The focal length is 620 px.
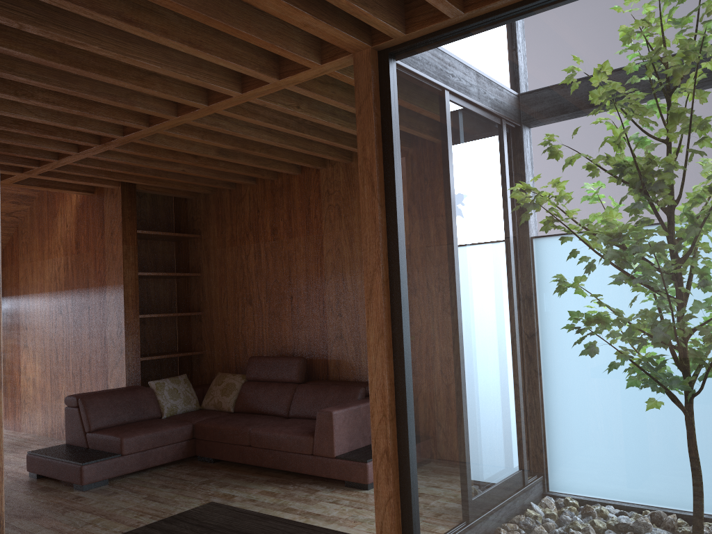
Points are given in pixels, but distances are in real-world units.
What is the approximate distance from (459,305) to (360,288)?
7.66 feet

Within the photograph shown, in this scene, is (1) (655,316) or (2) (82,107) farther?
(2) (82,107)

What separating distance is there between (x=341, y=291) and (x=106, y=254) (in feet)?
7.27

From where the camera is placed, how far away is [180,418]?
16.4 feet

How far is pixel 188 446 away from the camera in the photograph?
477cm

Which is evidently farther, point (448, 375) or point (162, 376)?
point (162, 376)

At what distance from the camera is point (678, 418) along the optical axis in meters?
2.06

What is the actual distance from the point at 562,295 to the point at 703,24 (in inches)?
40.1

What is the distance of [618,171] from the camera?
2.19m

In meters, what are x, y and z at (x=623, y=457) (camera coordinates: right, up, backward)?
(0.90, -0.65, -2.16)

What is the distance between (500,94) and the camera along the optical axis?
2469 millimetres

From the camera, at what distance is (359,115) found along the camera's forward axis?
2790mm

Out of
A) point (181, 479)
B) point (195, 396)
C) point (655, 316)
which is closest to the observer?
point (655, 316)

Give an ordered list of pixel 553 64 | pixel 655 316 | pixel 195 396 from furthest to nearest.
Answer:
1. pixel 195 396
2. pixel 553 64
3. pixel 655 316

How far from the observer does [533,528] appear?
2354mm

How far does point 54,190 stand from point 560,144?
4.70 m

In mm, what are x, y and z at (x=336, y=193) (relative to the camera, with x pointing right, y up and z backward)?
(-238, 626, -5021)

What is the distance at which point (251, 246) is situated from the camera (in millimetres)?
5618

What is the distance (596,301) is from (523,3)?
1180mm

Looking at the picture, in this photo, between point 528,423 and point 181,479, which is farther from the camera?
point 181,479

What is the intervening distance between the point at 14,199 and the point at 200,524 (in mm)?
6064

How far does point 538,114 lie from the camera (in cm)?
237

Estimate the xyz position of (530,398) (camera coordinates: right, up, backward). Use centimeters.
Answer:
(63, -49, -237)
